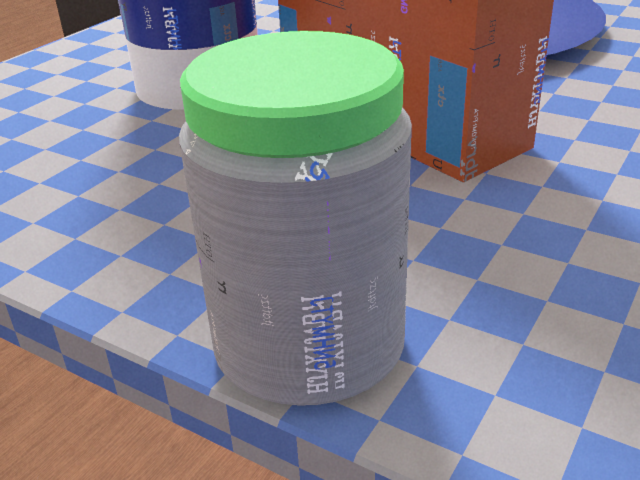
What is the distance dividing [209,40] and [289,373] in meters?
0.28

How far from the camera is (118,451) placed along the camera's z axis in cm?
133.3

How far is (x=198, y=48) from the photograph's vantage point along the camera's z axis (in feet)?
1.50

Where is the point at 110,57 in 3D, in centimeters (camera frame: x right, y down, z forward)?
(-16.3, -14.2, 56.8)

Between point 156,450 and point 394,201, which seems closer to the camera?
point 394,201

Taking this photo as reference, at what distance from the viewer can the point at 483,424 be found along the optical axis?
0.25 metres

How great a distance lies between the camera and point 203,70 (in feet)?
0.72

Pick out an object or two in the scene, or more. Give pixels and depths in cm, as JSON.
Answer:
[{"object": "jar", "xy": [300, 210], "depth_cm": 20.6}]

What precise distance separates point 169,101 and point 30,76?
0.14 m

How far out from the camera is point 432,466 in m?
0.23

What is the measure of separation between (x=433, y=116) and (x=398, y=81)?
0.17 m

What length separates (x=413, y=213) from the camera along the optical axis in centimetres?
36.1

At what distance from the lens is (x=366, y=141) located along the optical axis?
0.21 metres

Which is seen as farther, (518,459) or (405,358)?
(405,358)

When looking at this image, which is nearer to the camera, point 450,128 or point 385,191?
point 385,191

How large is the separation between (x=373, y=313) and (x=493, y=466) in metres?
0.06

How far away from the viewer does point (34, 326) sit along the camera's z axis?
0.31 meters

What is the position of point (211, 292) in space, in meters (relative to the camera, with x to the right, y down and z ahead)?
(-0.036, 0.017, 0.243)
